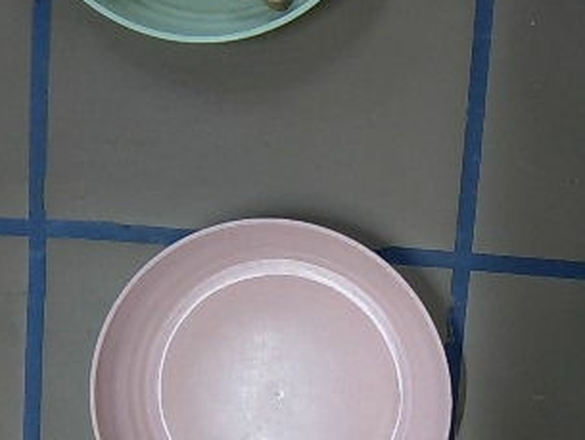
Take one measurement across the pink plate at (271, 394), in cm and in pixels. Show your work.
Physical size ≈ 20.4 cm
Edges: (91, 398), (451, 398)
Size in pixels = 451 - 91 = 360 px
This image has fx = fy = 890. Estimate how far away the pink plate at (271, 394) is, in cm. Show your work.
Depth = focal length · physical size / size in pixels = 890 · 20.4 / 360 = 50.4 cm
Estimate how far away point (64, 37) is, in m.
0.495
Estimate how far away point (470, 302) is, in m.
0.509
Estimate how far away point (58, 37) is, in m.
0.495
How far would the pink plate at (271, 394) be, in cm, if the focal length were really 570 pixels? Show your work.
Depth = focal length · physical size / size in pixels = 570 · 20.4 / 360 = 32.3 cm
